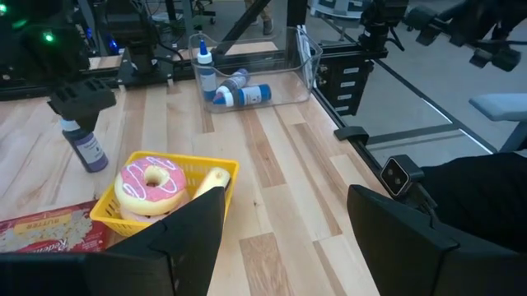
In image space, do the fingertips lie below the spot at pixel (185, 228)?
nope
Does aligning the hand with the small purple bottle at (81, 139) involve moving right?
nope
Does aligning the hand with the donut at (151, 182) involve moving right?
nope
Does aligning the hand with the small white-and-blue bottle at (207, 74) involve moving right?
nope
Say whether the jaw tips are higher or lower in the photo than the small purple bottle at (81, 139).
lower
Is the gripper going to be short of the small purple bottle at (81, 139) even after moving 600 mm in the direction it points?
nope
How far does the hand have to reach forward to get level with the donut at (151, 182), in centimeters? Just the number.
20.6
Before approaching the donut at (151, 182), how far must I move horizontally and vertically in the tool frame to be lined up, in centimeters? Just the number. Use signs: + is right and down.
(-15.6, 9.7)
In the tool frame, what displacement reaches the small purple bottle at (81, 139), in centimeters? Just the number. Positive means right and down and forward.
(-27.7, 6.0, 26.7)
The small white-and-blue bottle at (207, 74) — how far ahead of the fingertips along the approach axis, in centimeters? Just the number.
42.6
